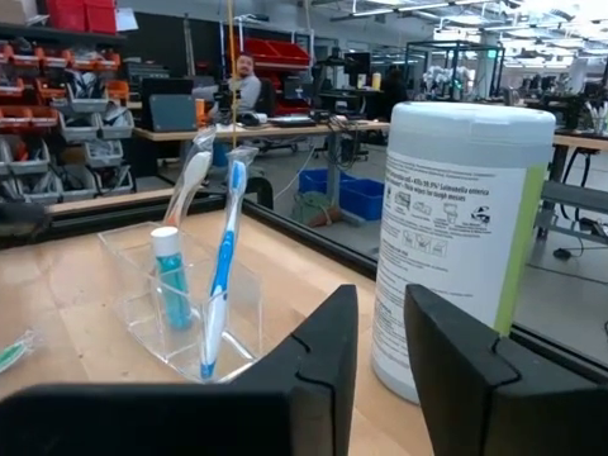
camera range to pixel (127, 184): 7 feet
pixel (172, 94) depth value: 7 feet
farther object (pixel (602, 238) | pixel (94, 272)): pixel (602, 238)
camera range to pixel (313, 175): 11 feet
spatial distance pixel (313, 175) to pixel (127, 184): 5 feet
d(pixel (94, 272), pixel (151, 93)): 6 feet
